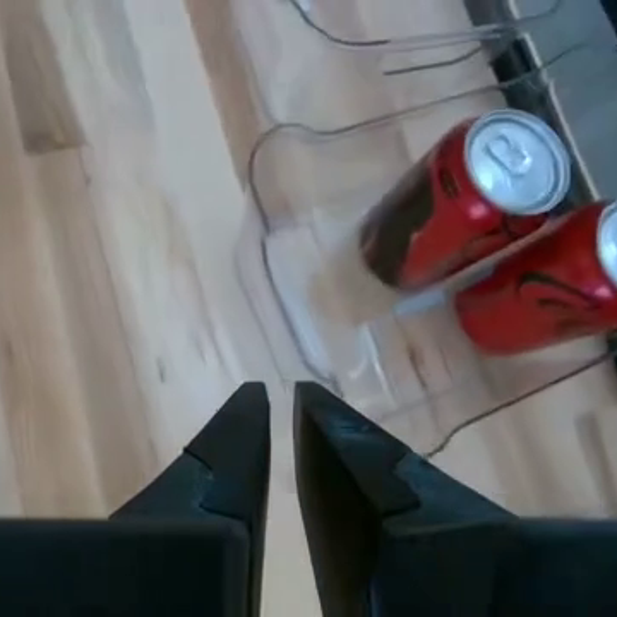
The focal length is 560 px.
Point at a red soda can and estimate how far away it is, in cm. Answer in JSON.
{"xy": [475, 197], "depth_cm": 26.1}
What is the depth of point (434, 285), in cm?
35.4
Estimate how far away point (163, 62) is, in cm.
39.3
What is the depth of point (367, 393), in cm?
35.5
